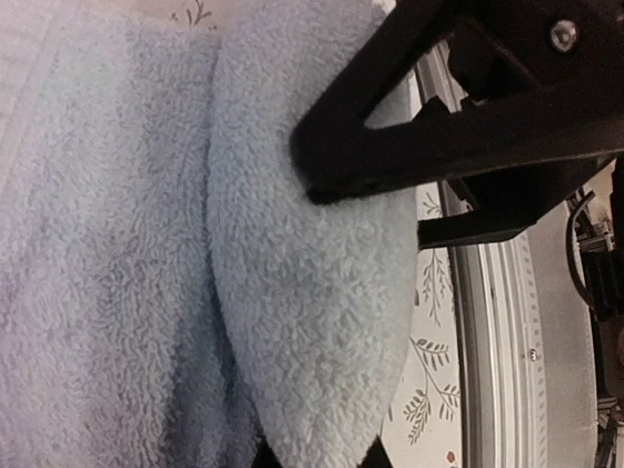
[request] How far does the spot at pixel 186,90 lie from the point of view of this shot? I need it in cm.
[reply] 10.8
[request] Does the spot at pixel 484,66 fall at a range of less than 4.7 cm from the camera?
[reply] no
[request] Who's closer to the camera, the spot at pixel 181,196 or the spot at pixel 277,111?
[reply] spot at pixel 277,111
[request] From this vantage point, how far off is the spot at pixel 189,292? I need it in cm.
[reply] 9.5
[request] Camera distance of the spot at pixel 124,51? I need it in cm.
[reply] 9.8
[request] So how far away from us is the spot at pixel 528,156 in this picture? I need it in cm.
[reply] 6.3
